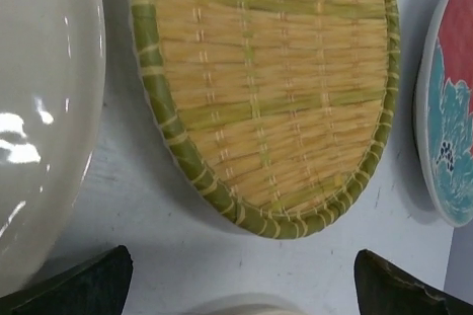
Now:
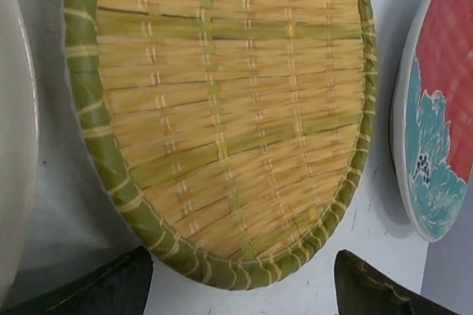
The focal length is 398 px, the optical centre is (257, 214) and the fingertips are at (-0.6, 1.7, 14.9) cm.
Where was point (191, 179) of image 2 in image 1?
[229, 131]
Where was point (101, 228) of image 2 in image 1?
[150, 169]
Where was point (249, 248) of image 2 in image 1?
[278, 202]
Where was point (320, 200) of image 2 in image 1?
[345, 168]
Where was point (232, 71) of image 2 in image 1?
[266, 39]
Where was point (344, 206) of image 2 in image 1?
[368, 175]
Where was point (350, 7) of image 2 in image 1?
out of view
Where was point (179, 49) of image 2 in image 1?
[221, 13]
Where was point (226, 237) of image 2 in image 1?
[257, 188]
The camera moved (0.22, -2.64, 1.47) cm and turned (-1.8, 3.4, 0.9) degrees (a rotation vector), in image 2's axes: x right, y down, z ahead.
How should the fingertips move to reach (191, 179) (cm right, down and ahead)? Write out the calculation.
In image 1: (229, 131)
Lens distortion: small
With the camera's turn undone = (229, 131) rotated by (1.8, -3.4, -0.9) degrees = (203, 118)
Parallax in y = 118 - 179 = -61 px
Pixels from centre = 118 - 214 = -96 px
Depth = (focal length · move down - pixels from centre · move ahead) / parallax = (398 · (-2.64) - (-96) · 1.47) / (-61) = (-1050.72 - (-141.12)) / (-61) = -909.6 / (-61) = 14.9 cm
Right of the camera = (x - centre x) · depth / focal length = (191 - 257) · 14.9 / 398 = -2.5 cm
Down from the camera = (y - centre y) · depth / focal length = (179 - 214) · 14.9 / 398 = -1.3 cm
Offset = (right, down, depth) - fingertips = (-2.5, -1.3, 14.9) - (-0.6, 1.7, 14.9) = (-1.9, -3.0, 0.0) cm
Between the fingers? no
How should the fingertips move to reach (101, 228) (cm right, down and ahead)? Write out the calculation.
In image 1: (150, 169)
Lens distortion: small
With the camera's turn undone = (150, 169) rotated by (1.8, -3.4, -0.9) degrees = (123, 157)
Parallax in y = 157 - 228 = -71 px
Pixels from centre = 157 - 214 = -57 px
Depth = (focal length · move down - pixels from centre · move ahead) / parallax = (398 · (-2.64) - (-57) · 1.47) / (-71) = (-1050.72 - (-83.79)) / (-71) = -966.93 / (-71) = 13.6 cm
Right of the camera = (x - centre x) · depth / focal length = (101 - 257) · 13.6 / 398 = -5.3 cm
Down from the camera = (y - centre y) · depth / focal length = (228 - 214) · 13.6 / 398 = 0.5 cm
Offset = (right, down, depth) - fingertips = (-5.3, 0.5, 13.6) - (-0.6, 1.7, 14.9) = (-4.7, -1.2, -1.3) cm
Between the fingers? maybe
